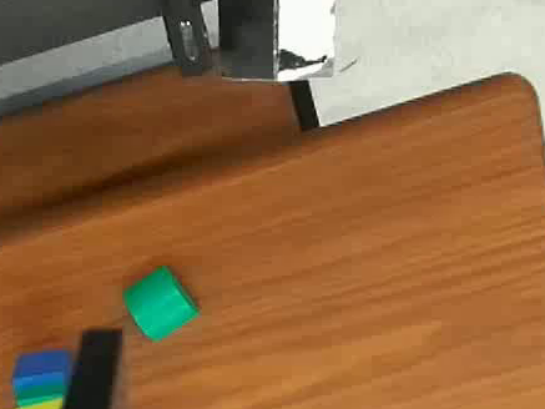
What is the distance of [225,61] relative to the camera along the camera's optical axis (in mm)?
490

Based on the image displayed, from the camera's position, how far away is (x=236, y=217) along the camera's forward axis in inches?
20.02

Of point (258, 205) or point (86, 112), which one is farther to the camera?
point (86, 112)

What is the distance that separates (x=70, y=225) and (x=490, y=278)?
9.57 inches

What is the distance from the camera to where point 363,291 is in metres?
0.531

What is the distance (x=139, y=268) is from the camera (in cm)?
51.1

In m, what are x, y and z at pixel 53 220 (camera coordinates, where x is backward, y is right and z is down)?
(-0.503, -0.122, 0.009)

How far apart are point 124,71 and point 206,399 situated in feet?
2.404

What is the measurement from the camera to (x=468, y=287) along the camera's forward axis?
538mm

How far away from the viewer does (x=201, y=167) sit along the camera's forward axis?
20.25 inches

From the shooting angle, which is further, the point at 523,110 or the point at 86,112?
the point at 86,112

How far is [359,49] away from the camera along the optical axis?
1249mm

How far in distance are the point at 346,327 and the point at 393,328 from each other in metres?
0.028

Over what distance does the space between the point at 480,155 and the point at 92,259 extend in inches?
8.75

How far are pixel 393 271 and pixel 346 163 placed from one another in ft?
0.233

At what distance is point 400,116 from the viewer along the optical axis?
50.7 centimetres

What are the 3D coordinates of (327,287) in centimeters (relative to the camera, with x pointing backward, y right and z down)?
(-52.8, 3.1, 4.8)

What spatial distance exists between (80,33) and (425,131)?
7.57 inches

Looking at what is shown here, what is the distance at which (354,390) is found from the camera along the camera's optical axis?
55.0cm

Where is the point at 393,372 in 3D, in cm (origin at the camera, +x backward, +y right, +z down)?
(-54.9, 7.2, 10.1)
